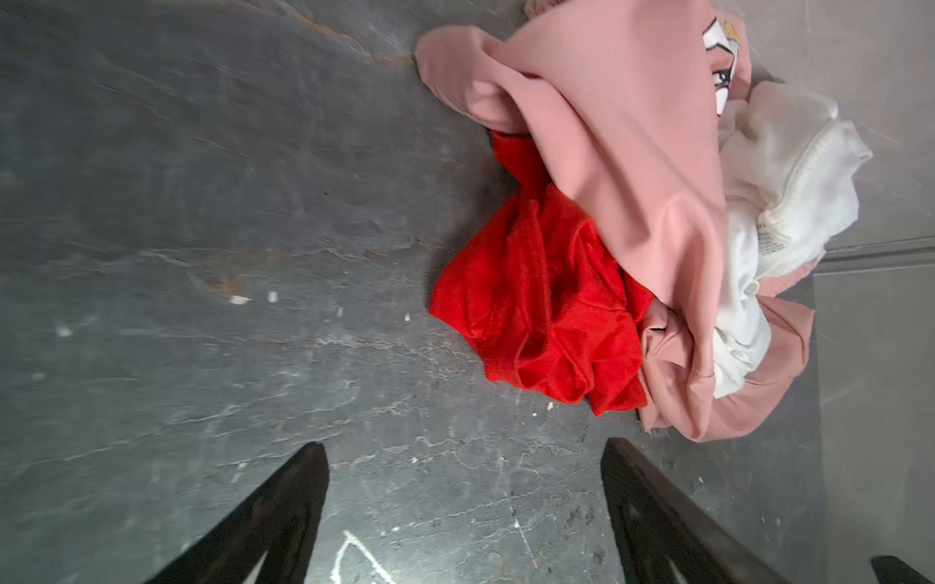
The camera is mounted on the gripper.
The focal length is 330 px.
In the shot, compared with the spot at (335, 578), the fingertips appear higher.
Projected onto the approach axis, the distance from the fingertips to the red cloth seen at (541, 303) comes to 0.099m.
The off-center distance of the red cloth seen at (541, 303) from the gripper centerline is 0.044m to the right.
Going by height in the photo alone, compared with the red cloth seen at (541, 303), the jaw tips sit lower.
